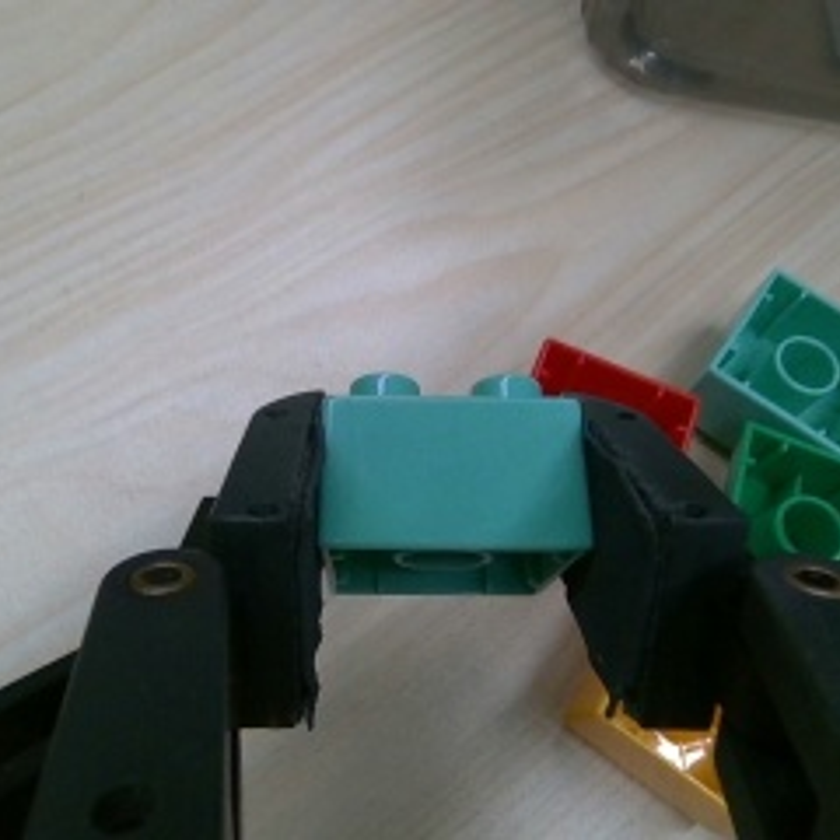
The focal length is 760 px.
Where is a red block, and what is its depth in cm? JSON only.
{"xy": [572, 372], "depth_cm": 14.8}
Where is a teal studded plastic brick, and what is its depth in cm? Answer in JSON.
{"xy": [453, 470], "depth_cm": 9.3}
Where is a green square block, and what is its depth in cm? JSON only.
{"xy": [803, 376], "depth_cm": 15.7}
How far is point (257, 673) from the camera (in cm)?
7.7
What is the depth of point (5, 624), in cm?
14.2
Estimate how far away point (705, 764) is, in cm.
12.3
